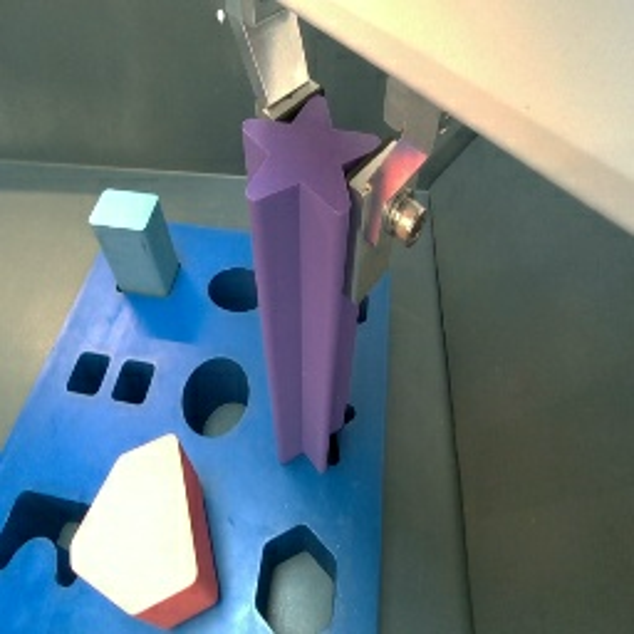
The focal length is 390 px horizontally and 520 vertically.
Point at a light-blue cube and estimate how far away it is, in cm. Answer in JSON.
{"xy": [130, 241], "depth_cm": 25.2}
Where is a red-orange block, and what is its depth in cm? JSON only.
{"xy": [149, 526], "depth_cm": 16.3}
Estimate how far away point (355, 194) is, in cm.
11.1
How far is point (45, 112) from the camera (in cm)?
40.1
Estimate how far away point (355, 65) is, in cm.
34.9
